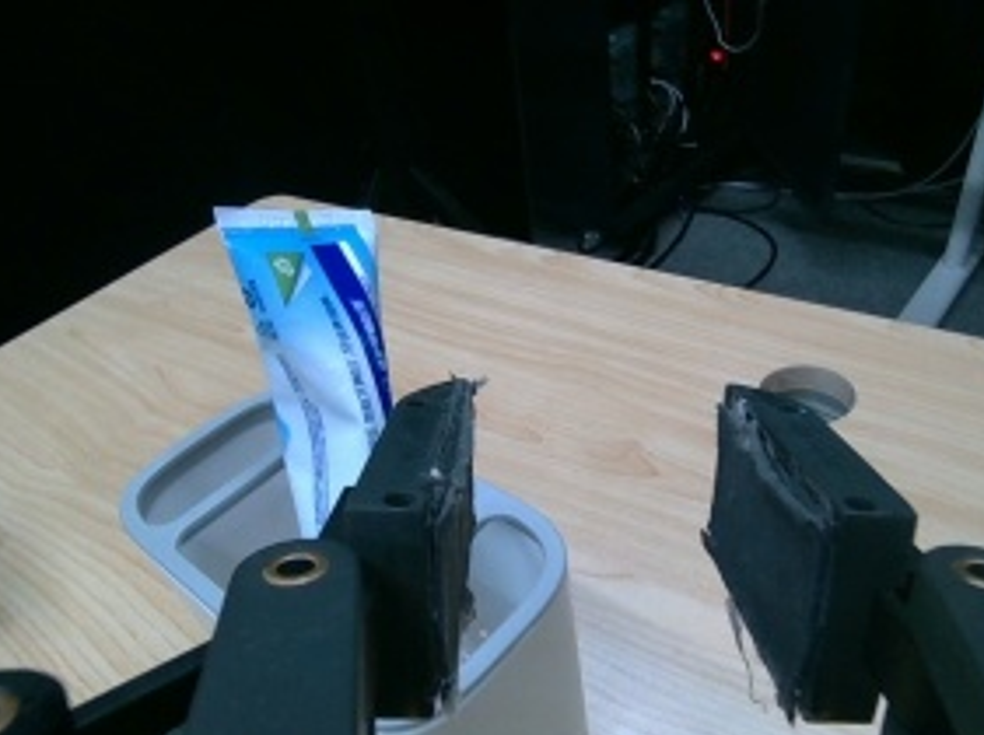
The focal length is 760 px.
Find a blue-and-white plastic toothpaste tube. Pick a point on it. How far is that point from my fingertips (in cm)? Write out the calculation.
Where the fingertips would meet: pixel (593, 478), depth ≈ 11.2 cm
Blue-and-white plastic toothpaste tube: pixel (302, 253), depth ≈ 22.4 cm
Forward = object depth - fingertip depth = 22.4 - 11.2 = 11.2 cm
Right of the fingertips ≈ -7.7 cm
Down from the fingertips ≈ -5.8 cm
Straight-line distance = √(forward² + right² + down²) = √(11.2² + (-7.7)² + (-5.8)²) = 14.8 cm
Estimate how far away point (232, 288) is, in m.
0.587
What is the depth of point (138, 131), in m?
0.998
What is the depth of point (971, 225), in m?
1.474
